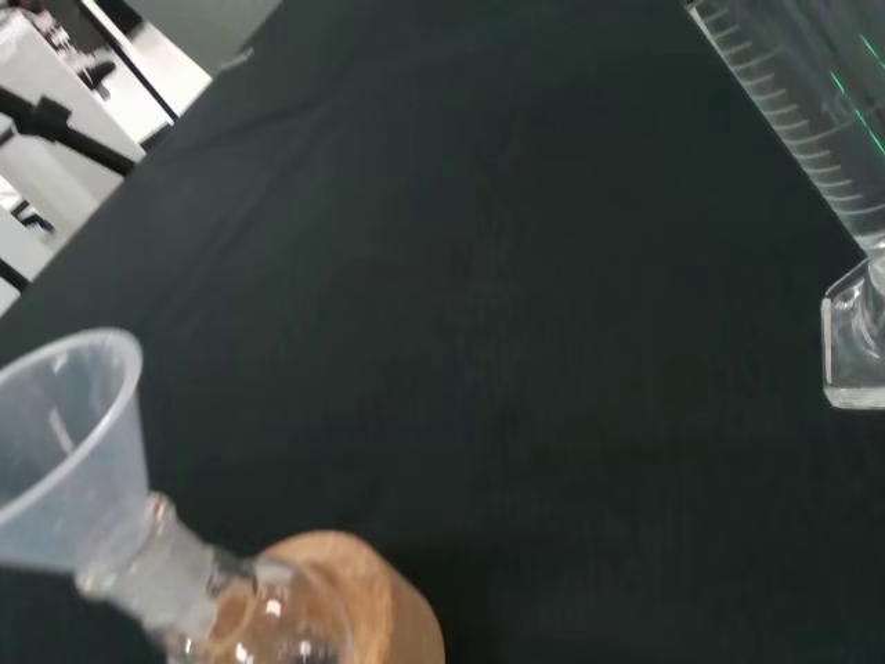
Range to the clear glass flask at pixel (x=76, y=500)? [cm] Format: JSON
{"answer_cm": 17.6}
